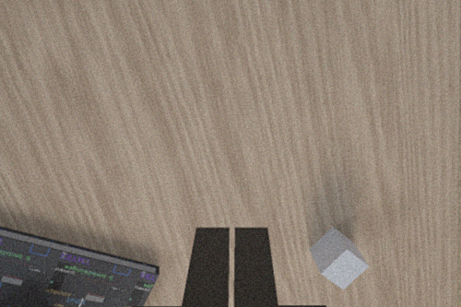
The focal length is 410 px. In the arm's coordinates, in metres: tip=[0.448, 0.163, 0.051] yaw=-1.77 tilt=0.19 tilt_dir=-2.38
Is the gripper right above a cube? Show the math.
Cube: pixel (337, 258)
Spot straight below the gripper: (200, 107)
Gap right in the picture ≈ 0.101 m
Gap up in the picture ≈ -0.119 m
Picture right, in the arm's axes = (cos(yaw), sin(yaw)) = (cos(-1.77), sin(-1.77)) = (-0.198, -0.980)
Picture up, in the arm's axes = (-sin(yaw), cos(yaw)) = (0.980, -0.198)
Move = gap right × picture right + gap up × picture up = 0.101 × (-0.198, -0.980) + (-0.119) × (0.980, -0.198) = (-0.137, -0.075) m
Target = tip + move = (0.448, 0.163) + (-0.137, -0.075) = (0.311, 0.088) m
Distance to move = √((-0.137)² + (-0.075)²) = 0.156 m
Lined up (within 0.02 m)? 0.156 ≥ 0.02, so no
